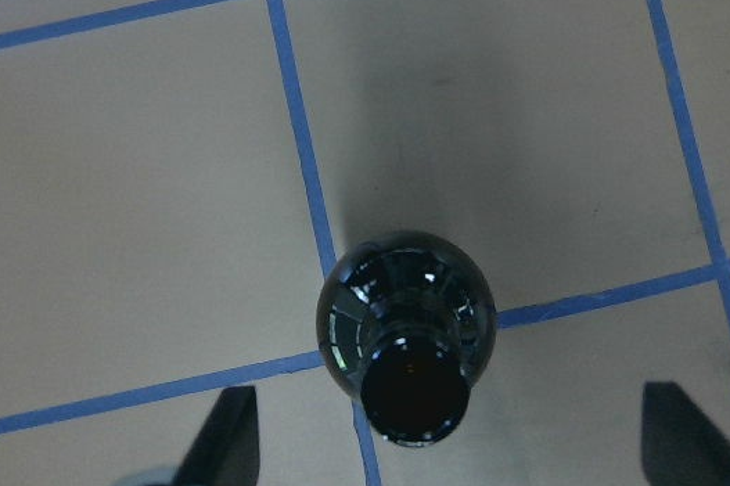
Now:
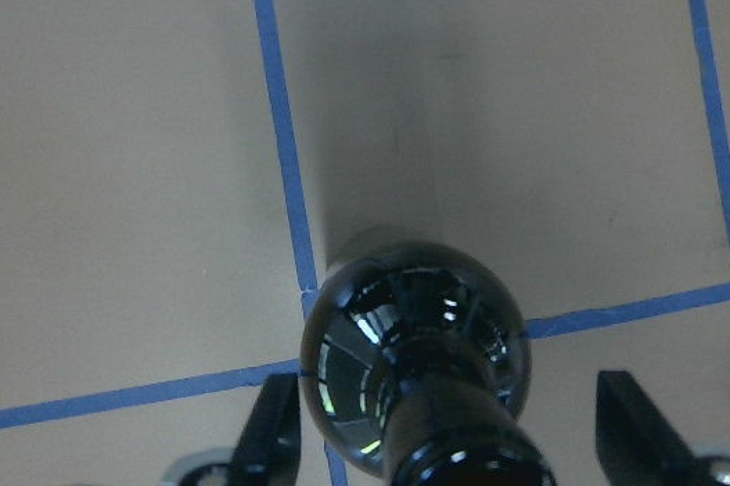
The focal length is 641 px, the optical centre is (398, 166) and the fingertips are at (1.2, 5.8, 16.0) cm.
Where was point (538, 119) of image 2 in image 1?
[524, 130]
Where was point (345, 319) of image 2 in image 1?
[347, 291]
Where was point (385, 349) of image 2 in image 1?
[372, 304]
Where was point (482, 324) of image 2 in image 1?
[455, 293]
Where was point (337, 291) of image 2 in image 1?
[341, 270]
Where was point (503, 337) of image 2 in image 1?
[472, 303]
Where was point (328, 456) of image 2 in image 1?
[358, 432]
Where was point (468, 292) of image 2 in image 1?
[445, 268]
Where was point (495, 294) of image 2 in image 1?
[468, 269]
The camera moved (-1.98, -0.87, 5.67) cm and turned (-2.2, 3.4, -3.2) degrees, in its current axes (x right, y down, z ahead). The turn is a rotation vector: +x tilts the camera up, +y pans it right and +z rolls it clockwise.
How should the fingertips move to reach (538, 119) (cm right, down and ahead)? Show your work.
Match in image 1: (524, 130)
Lens distortion: small
With the camera's turn undone = (524, 130) rotated by (2.2, -3.4, 3.2) degrees = (488, 112)
Disparity in x = 488 − 538 = -50 px
Pixels from centre = 488 − 398 = 90 px
Depth = (focal length × move right − pixels from centre × move ahead) / disparity = (641 × (-1.98) − 90 × 5.67) / (-50) = (-1269.18 − 510.3) / (-50) = -1779.48 / (-50) = 35.6 cm
Right of the camera = (x − centre x) × depth / focal length = (538 − 398) × 35.6 / 641 = 7.8 cm
Down from the camera = (y − centre y) × depth / focal length = (119 − 166) × 35.6 / 641 = -2.6 cm
From the fingertips = (right, down, depth) − fingertips = (7.8, -2.6, 35.6) − (1.2, 5.8, 16.0) = (6.6, -8.4, 19.6) cm
Between the fingers? no
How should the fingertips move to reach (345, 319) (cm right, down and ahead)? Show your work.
Match in image 1: (347, 291)
Lens distortion: small
With the camera's turn undone = (347, 291) rotated by (2.2, -3.4, 3.2) degrees = (303, 262)
Disparity in y = 262 − 319 = -57 px
Pixels from centre = 262 − 166 = 96 px
Depth = (focal length × move down − pixels from centre × move ahead) / disparity = (641 × (-0.87) − 96 × 5.67) / (-57) = (-557.67 − 544.32) / (-57) = -1101.99 / (-57) = 19.3 cm
Right of the camera = (x − centre x) × depth / focal length = (345 − 398) × 19.3 / 641 = -1.6 cm
Down from the camera = (y − centre y) × depth / focal length = (319 − 166) × 19.3 / 641 = 4.6 cm
From the fingertips = (right, down, depth) − fingertips = (-1.6, 4.6, 19.3) − (1.2, 5.8, 16.0) = (-2.8, -1.2, 3.3) cm
Between the fingers? no
